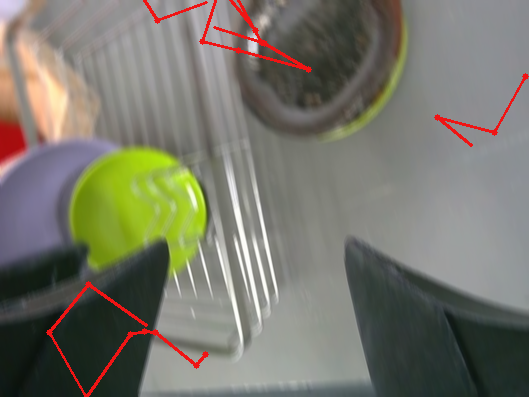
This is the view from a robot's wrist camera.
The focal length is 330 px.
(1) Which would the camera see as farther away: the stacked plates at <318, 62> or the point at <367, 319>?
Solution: The stacked plates at <318, 62>, it's more distant.
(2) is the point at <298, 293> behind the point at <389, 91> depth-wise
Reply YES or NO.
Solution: YES
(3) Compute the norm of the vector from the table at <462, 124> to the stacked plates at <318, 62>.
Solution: Approximately 13.1 centimeters.
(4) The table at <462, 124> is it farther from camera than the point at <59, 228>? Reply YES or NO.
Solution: NO
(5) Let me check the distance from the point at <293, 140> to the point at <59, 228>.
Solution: Roughly 26.3 centimeters.
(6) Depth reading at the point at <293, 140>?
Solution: The camera is 33.9 centimeters from the point at <293, 140>.
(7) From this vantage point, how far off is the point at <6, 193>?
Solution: Roughly 30.7 centimeters from the viewpoint.
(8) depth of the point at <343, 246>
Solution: I'd say 32.9 centimeters.
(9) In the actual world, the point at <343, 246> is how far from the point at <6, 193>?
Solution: Roughly 33.3 centimeters.
